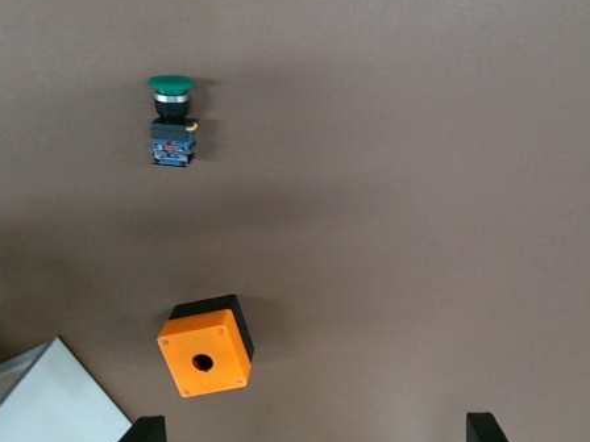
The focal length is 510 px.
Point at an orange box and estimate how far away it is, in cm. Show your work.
Position in the image: (206, 343)
Edge pixels: (197, 302), (214, 391)
Apparent size = sqrt((214 - 197)**2 + (391 - 302)**2) = 91 px
True size ~ 9.6 cm
Distance from the camera = focal length * true size / apparent size = 510 * 9.6 / 91 = 53.8 cm
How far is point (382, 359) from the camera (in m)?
0.60
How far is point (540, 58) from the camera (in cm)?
46.7
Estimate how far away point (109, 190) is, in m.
0.51
